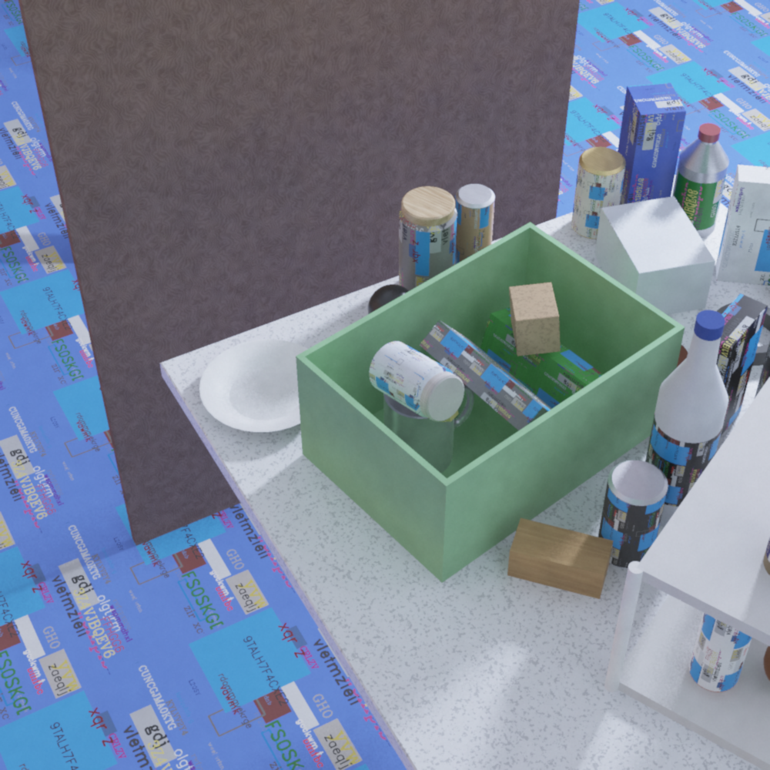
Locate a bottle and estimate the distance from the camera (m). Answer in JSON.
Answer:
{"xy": [689, 414], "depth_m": 1.507}

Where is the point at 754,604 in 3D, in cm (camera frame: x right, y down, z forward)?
(34.9, 20.7, 130.8)

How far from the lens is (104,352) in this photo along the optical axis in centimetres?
221.8

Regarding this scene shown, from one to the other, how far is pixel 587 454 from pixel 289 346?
0.432 metres

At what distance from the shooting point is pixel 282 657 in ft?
7.845

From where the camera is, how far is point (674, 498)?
1.602m

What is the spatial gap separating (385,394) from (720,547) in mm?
459

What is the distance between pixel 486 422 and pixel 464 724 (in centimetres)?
43.4

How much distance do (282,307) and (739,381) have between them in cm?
90.6

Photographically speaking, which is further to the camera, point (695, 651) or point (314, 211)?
point (314, 211)

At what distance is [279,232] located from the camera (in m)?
2.241

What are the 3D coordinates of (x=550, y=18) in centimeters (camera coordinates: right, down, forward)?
(26.8, -59.2, 223.7)

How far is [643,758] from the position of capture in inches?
56.18

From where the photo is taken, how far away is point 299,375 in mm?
1618

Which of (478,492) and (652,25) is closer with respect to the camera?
(478,492)

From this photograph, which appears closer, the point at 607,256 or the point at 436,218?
the point at 436,218

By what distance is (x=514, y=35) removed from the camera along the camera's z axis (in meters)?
2.221

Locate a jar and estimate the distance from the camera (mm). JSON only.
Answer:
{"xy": [426, 235], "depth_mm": 1825}

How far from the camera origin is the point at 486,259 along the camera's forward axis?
5.713 ft
